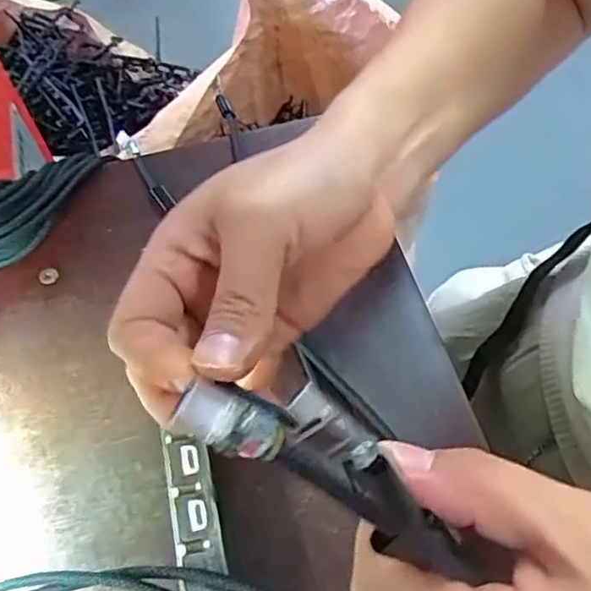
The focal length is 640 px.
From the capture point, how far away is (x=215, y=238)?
218mm

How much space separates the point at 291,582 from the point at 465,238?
1.135 feet

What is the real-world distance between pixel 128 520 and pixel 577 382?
8.42 inches

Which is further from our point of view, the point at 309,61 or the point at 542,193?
the point at 309,61

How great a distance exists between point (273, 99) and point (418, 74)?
2.196ft

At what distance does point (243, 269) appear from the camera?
197 millimetres

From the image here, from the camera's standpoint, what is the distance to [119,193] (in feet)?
1.151

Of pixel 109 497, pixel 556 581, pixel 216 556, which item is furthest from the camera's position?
pixel 109 497

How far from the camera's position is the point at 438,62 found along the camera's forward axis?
10.99 inches

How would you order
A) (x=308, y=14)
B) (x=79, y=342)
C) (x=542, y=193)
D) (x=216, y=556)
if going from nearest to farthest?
(x=216, y=556), (x=79, y=342), (x=542, y=193), (x=308, y=14)

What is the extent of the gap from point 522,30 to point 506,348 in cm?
19.8

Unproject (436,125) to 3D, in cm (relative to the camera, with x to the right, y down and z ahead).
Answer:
(6.1, -7.4, 27.5)

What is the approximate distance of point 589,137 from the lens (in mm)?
486

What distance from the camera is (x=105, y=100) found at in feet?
2.233

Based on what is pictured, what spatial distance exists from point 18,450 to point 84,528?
4.9 centimetres

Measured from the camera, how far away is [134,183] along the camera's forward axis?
353mm

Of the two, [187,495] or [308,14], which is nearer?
[187,495]

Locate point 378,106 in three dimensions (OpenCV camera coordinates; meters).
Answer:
(0.033, -0.075, 0.250)

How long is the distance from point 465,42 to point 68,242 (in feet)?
0.736

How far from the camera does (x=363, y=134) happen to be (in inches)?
9.23

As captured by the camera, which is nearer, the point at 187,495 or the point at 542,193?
the point at 187,495

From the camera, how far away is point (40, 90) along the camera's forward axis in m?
0.653

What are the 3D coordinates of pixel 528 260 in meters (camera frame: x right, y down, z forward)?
(0.187, -0.028, 0.519)
